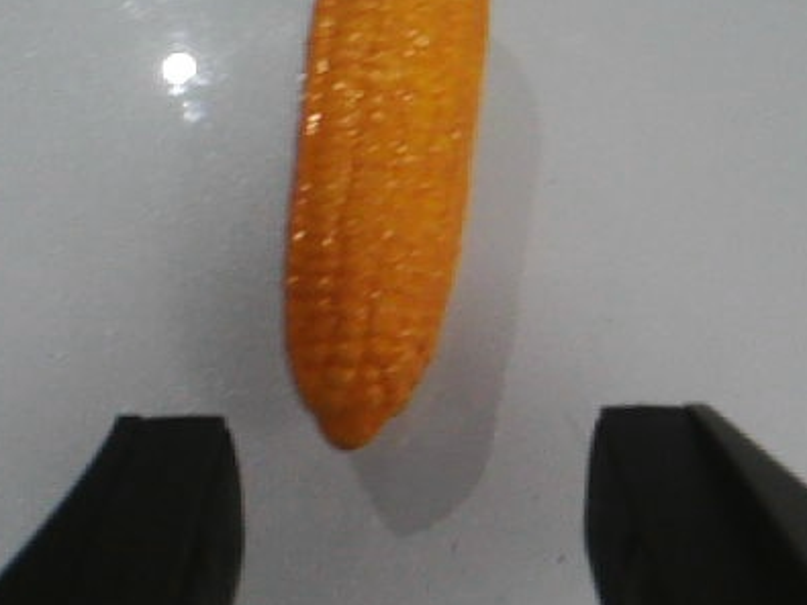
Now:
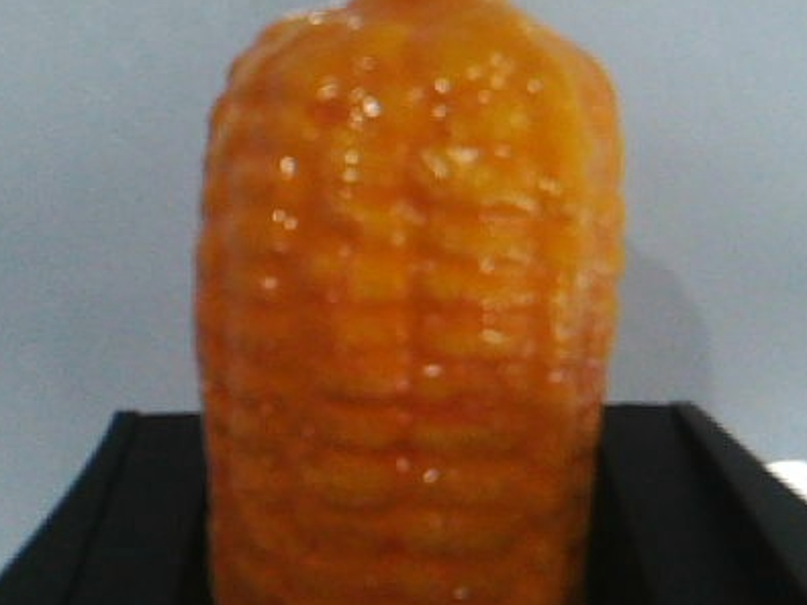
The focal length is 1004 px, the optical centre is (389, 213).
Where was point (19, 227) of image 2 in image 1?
[86, 80]
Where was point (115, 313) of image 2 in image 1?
[139, 115]
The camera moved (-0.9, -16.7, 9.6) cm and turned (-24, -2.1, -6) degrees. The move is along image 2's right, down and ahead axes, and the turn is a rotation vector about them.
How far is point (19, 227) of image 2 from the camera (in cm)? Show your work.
Match in image 1: (86, 80)
Lens distortion: small
Without the rotation = (86, 80) rotated by (24, 2.1, 6) degrees = (121, -435)
Shift in y = -435 - 227 = -662 px
Pixels from centre = -435 - 213 = -648 px
Depth = (focal length · move down - pixels from centre · move ahead) / shift = (1004 · (-16.7) - (-648) · 9.6) / (-662) = (-16766.8 - (-6220.8)) / (-662) = -10546 / (-662) = 15.9 cm
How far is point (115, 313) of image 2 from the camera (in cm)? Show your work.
Match in image 1: (139, 115)
Lens distortion: small
Without the rotation = (139, 115) rotated by (24, 2.1, 6) degrees = (181, -382)
Shift in y = -382 - 313 = -695 px
Pixels from centre = -382 - 213 = -595 px
Depth = (focal length · move down - pixels from centre · move ahead) / shift = (1004 · (-16.7) - (-595) · 9.6) / (-695) = (-16766.8 - (-5712)) / (-695) = -11054.8 / (-695) = 15.9 cm
